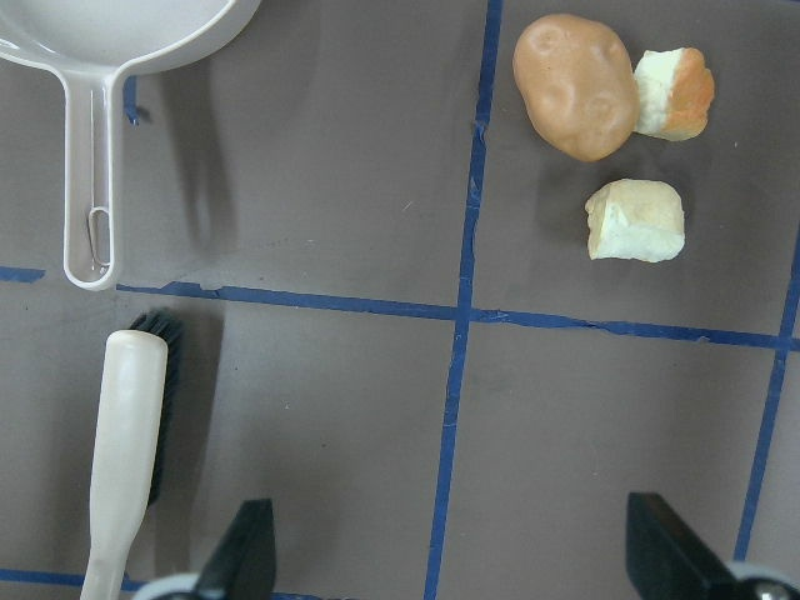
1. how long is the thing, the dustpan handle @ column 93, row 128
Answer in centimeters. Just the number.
12.8
